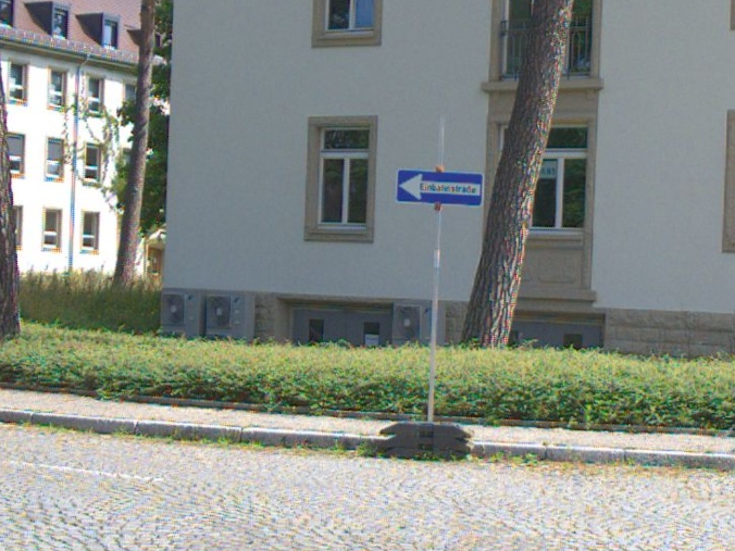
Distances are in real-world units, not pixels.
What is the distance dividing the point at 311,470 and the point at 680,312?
55.4ft

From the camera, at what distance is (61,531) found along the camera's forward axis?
10000 millimetres

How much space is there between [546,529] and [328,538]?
1.41 metres

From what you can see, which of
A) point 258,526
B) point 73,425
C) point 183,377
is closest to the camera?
point 258,526

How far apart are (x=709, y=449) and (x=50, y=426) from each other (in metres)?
6.32

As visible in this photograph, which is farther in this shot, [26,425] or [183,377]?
[183,377]

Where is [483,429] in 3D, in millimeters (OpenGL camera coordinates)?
(1122, -1430, -17078)

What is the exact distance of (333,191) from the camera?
37.5 meters

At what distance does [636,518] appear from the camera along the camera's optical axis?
37.6ft

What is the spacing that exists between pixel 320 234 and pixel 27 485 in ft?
70.6

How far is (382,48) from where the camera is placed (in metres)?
32.8

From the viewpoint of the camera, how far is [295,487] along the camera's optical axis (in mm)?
12331

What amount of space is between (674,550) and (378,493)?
8.91ft

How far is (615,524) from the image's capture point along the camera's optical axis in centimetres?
1116

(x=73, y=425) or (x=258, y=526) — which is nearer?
(x=258, y=526)

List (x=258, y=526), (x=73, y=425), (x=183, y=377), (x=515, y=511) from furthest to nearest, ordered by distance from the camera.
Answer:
(x=183, y=377) > (x=73, y=425) > (x=515, y=511) > (x=258, y=526)

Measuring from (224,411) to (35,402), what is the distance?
6.68 feet

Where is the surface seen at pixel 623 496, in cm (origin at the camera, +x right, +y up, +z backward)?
(189, -155, -1299)

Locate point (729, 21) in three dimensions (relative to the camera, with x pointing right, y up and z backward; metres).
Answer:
(6.01, 4.04, -29.23)

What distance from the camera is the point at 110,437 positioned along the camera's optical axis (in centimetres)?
1624

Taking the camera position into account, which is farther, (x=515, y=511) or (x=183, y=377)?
(x=183, y=377)

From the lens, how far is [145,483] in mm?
12294

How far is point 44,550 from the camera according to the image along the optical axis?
9403 mm
